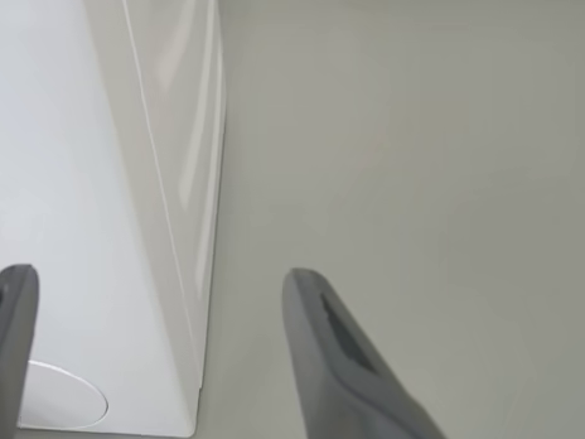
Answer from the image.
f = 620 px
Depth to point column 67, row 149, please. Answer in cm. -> around 23.4 cm
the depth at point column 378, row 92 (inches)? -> around 28.9 in
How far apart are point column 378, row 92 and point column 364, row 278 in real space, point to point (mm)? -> around 264 mm
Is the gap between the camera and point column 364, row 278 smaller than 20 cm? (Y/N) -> N
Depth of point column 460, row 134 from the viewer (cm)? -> around 68.2 cm
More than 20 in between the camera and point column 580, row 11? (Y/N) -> Y
